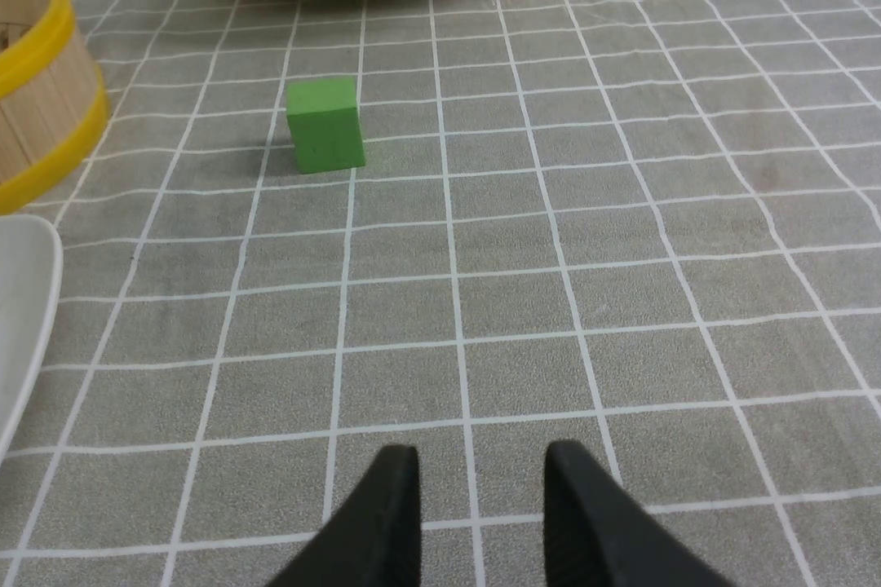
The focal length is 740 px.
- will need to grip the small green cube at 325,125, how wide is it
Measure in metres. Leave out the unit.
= 0.033
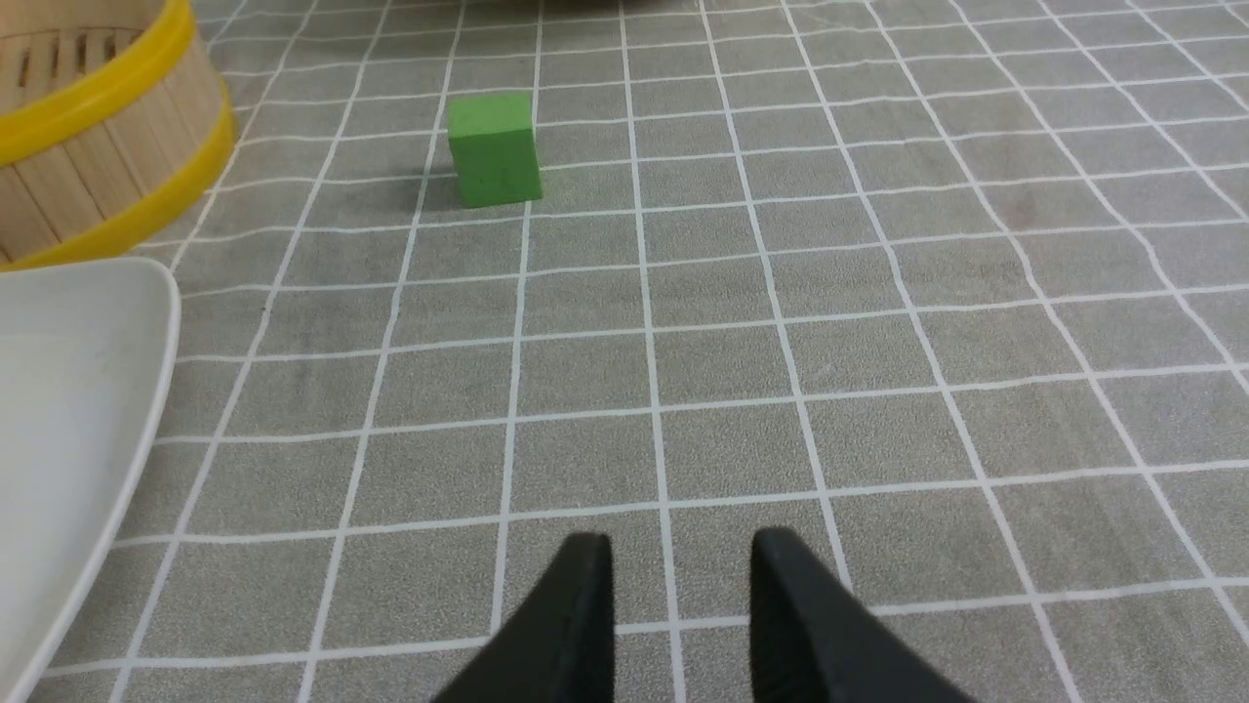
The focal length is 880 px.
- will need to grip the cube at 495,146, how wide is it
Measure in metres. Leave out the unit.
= 0.033
